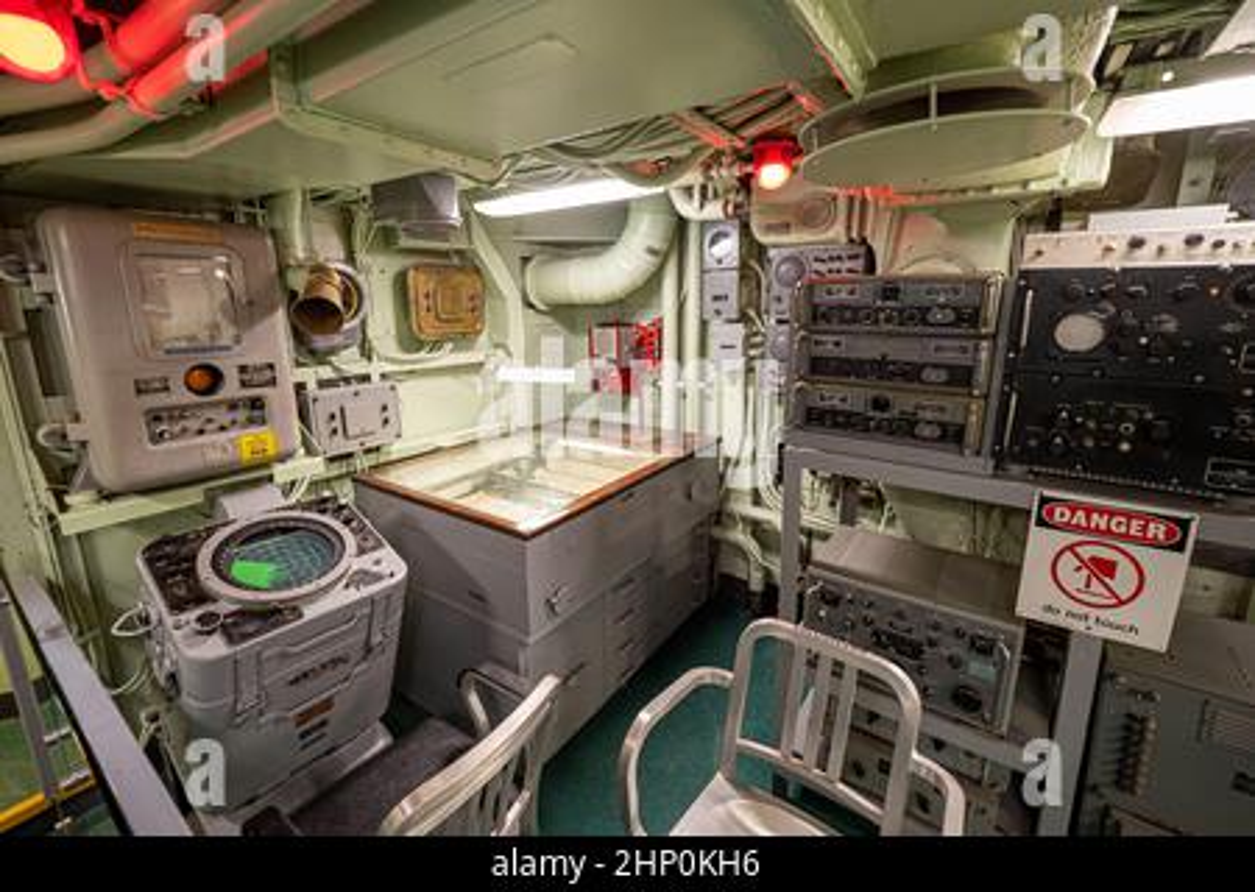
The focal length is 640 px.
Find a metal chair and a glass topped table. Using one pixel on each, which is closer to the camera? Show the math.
Metal chair: pixel (796, 742), depth ≈ 131.0 cm
Glass topped table: pixel (531, 475), depth ≈ 226.0 cm
Comparison: 131.0 < 226.0
Answer: metal chair
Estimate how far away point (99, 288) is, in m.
1.44
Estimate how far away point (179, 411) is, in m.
1.59
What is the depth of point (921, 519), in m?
1.87
